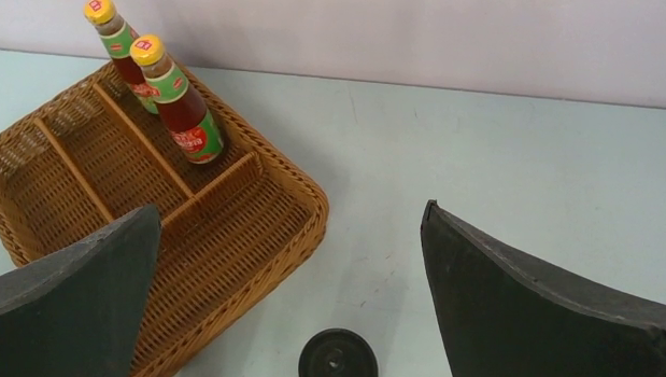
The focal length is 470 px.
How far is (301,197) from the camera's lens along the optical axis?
1.729 feet

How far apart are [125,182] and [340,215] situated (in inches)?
11.11

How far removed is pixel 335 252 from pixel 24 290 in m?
0.457

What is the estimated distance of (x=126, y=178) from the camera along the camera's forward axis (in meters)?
0.585

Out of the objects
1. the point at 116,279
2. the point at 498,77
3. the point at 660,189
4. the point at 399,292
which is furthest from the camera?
the point at 498,77

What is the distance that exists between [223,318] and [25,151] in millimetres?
392

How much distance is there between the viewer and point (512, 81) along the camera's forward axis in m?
0.609

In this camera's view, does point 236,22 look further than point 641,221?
Yes

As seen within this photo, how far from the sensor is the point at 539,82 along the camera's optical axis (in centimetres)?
60.1

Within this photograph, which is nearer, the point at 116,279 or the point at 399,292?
the point at 116,279

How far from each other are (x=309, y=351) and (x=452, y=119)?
14.41 inches

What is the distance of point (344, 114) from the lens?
62.5cm

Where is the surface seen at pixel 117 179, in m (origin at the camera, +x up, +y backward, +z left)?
(0.012, -0.585, 0.282)

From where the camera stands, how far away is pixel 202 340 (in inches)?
16.89

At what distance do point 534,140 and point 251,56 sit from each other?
0.395 meters

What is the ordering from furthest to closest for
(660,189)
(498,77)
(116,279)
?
1. (498,77)
2. (660,189)
3. (116,279)

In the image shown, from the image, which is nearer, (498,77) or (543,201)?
(543,201)

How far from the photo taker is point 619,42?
0.532 metres

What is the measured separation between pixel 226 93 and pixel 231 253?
25.3cm

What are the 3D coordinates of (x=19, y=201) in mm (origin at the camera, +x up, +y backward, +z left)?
(-18, -572, 410)

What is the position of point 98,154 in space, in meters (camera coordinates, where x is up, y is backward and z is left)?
(0.046, -0.606, 0.321)

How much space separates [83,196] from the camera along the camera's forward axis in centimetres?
57.3

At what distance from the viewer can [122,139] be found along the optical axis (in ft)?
2.021
